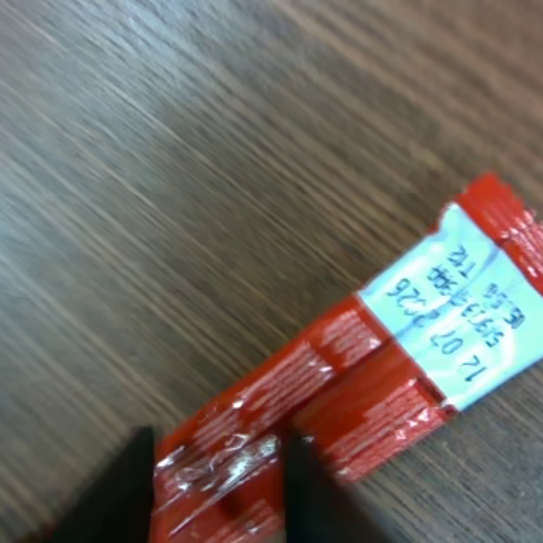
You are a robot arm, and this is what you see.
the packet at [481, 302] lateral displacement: Right 1.8 inches.
